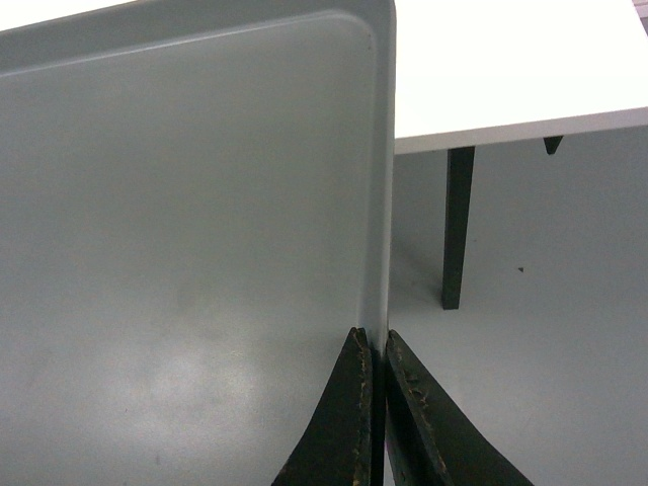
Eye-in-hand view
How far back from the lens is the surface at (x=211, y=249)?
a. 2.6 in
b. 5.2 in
b
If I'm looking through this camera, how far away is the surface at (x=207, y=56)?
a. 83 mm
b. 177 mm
b
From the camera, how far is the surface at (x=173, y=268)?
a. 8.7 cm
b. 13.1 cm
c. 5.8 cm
b
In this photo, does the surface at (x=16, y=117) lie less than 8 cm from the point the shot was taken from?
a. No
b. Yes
a
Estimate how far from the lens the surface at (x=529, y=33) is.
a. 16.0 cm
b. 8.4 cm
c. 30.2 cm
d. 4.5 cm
c
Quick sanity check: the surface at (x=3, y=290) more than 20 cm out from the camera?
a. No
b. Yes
a
